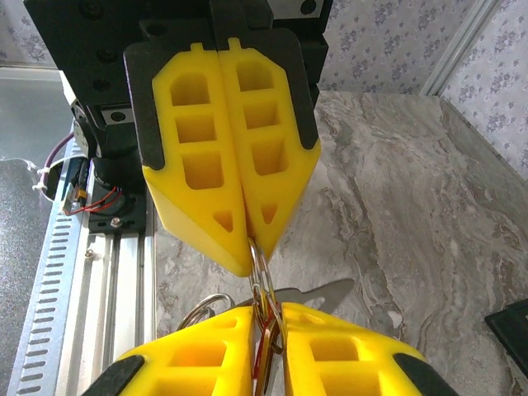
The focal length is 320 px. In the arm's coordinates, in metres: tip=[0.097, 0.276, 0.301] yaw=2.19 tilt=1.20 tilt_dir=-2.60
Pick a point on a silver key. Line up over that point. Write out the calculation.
Silver key: at (266, 350)
Spot straight below the gripper: (268, 320)
Offset right in the picture: about -0.002 m
Offset up in the picture: about -0.010 m
Picture right, in the arm's axes = (cos(yaw), sin(yaw)) = (cos(2.19), sin(2.19)) = (-0.580, 0.814)
Picture up, in the arm's axes = (-sin(yaw), cos(yaw)) = (-0.814, -0.580)
Move = offset right * picture right + offset up * picture up = -0.002 * (-0.580, 0.814) + (-0.010) * (-0.814, -0.580) = (0.009, 0.004) m
Target = tip + move = (0.097, 0.276) + (0.009, 0.004) = (0.106, 0.280) m
Distance to move = sqrt(0.009^2 + 0.004^2) = 0.010 m
Lined up before the move (within 0.02 m)? 0.010 < 0.02, so yes
